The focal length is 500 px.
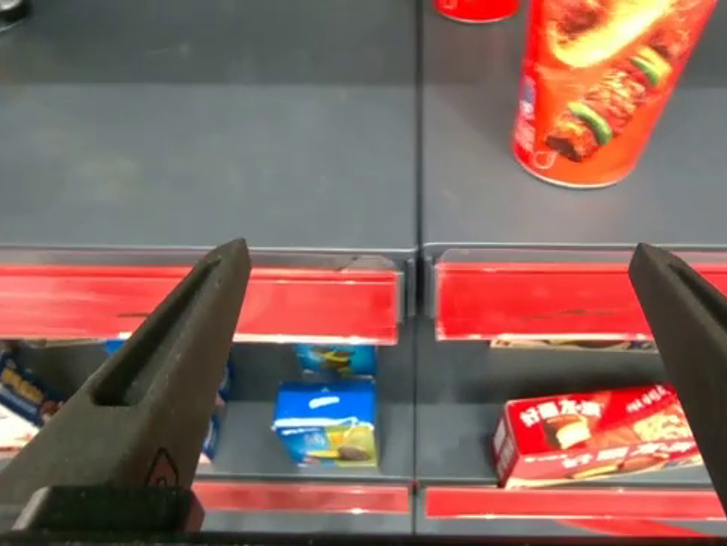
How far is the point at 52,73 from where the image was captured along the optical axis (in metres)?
0.361

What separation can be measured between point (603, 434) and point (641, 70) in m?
0.382

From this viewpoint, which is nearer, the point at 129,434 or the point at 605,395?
the point at 129,434

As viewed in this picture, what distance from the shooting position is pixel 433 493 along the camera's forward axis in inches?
22.67

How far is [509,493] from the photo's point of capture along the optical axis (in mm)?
560

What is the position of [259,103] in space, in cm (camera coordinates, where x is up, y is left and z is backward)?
(10.6, 6.4, -31.8)

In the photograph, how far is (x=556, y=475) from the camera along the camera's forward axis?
0.518m

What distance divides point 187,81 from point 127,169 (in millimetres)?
89

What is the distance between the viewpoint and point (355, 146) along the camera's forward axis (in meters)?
0.283

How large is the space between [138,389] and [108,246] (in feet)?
0.630

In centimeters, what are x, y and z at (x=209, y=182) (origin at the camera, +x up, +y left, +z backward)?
(4.9, 8.2, -27.5)

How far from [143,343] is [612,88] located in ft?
0.687

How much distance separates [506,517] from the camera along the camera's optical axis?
1.903 feet

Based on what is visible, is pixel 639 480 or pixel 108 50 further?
pixel 639 480

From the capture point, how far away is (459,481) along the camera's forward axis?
0.571m

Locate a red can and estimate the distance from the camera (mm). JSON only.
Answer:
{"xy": [609, 84], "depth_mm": 205}

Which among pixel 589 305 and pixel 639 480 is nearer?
pixel 589 305

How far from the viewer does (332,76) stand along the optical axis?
1.085 feet
